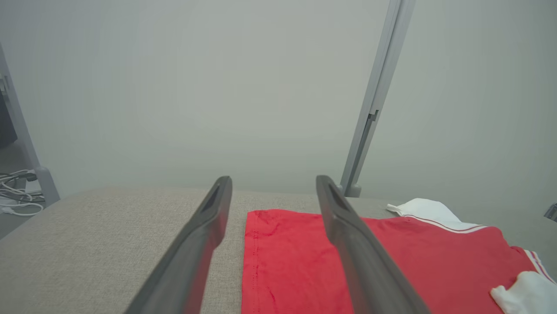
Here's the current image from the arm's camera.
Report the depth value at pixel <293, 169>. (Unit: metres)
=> 0.707
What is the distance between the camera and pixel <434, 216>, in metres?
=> 0.406
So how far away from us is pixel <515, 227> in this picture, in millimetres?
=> 913
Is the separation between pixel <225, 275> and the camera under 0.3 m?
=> yes
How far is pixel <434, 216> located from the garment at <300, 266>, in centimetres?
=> 31.3
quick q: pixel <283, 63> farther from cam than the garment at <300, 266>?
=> yes
